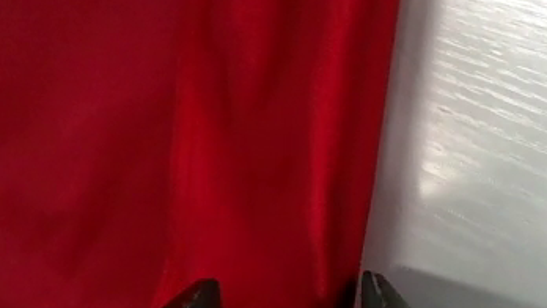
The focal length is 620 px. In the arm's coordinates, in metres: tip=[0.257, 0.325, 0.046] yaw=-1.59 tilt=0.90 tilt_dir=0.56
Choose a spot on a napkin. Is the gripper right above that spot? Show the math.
Napkin: at (167, 65)
Where the gripper would land: (310, 282)
Error right in the image ≈ -0.049 m
Error up in the image ≈ 0.055 m
Image right, in the arm's axes = (cos(yaw), sin(yaw)) = (cos(-1.59), sin(-1.59)) = (-0.019, -1.000)
Image up, in the arm's axes = (-sin(yaw), cos(yaw)) = (1.000, -0.019)
Move = error right × image right + error up × image up = -0.049 × (-0.019, -1.000) + 0.055 × (1.000, -0.019) = (0.056, 0.048) m
Target = tip + move = (0.257, 0.325) + (0.056, 0.048) = (0.313, 0.373) m
Distance to move = √(0.056² + 0.048²) = 0.074 m
Lined up (within 0.02 m)? 0.074 ≥ 0.02, so no
